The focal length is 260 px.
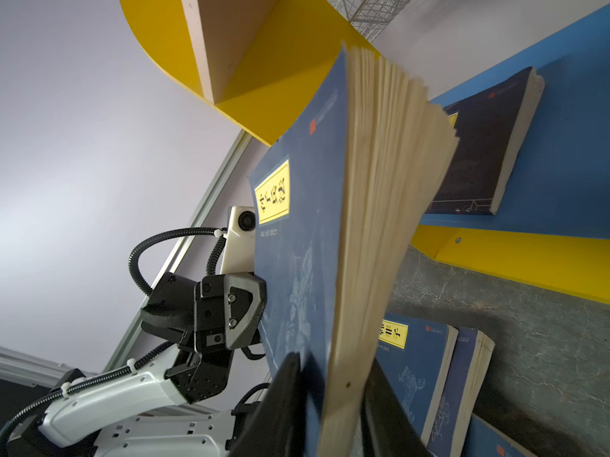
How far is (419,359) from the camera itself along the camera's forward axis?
311 millimetres

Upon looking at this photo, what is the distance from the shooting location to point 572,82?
188mm

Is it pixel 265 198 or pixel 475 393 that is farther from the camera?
pixel 475 393

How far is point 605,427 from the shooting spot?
18.7cm

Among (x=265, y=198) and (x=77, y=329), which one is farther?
(x=77, y=329)

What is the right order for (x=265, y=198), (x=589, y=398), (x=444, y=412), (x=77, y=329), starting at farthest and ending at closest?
1. (x=77, y=329)
2. (x=444, y=412)
3. (x=589, y=398)
4. (x=265, y=198)

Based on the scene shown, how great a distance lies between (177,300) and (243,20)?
29.1cm

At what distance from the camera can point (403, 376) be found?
325mm

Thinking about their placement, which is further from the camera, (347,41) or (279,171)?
(347,41)

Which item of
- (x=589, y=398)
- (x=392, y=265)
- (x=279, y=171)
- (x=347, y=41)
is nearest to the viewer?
(x=392, y=265)

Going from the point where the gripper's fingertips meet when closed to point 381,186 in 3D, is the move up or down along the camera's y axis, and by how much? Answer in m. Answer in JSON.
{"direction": "up", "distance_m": 0.058}

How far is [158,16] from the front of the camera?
0.28 meters

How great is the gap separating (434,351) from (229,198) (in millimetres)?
562

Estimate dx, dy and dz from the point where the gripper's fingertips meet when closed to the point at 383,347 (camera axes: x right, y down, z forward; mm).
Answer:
(115, 124, 297)

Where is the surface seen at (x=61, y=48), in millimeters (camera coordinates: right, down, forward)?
(-509, -357, 583)

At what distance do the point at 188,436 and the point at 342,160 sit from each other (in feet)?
1.71

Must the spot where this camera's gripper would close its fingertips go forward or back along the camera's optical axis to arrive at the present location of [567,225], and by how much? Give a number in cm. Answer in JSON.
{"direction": "forward", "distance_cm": 5.5}

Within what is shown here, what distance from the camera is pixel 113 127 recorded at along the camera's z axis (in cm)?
62.4

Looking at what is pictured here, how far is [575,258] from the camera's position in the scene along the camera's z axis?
0.788 feet

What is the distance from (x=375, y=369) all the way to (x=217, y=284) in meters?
0.22

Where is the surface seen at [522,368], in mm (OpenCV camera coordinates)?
(229, 138, 252)

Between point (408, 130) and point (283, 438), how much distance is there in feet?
0.26

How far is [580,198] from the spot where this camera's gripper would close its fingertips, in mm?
191

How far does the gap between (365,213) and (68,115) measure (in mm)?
788

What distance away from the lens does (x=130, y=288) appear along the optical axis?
0.69 metres

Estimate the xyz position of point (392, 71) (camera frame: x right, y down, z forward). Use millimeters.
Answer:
(23, -39, 64)

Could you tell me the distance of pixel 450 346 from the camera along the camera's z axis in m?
0.28
